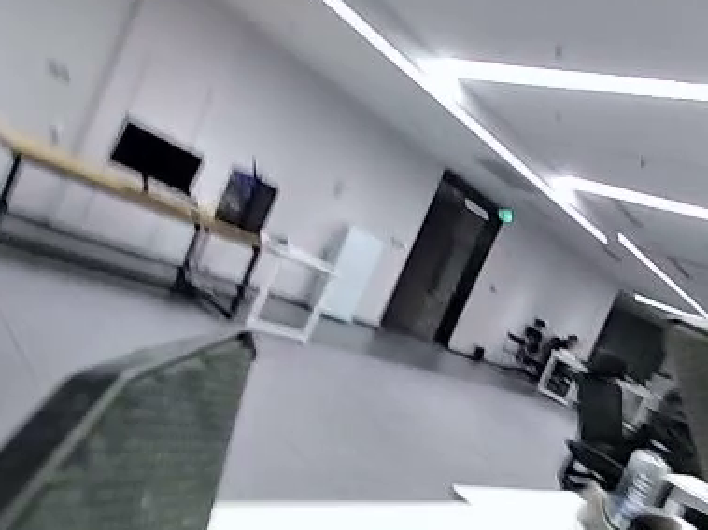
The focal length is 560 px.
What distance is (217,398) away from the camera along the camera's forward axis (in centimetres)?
8.3

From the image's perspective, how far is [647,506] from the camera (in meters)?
0.77

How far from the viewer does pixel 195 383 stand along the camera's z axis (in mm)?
76

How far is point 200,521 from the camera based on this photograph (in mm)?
80

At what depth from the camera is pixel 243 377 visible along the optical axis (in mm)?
93

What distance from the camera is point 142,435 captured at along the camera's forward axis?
6.4 cm

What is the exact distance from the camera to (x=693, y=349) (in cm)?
7.8

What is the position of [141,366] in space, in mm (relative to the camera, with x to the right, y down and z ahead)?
(-25, 12, 70)

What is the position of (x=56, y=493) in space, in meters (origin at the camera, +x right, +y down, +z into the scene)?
(-0.027, 0.021, 0.054)

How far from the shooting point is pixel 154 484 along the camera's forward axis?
0.218 feet

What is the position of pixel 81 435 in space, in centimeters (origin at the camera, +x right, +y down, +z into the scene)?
(-2.6, 1.7, 5.7)

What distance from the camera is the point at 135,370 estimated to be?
0.07 meters
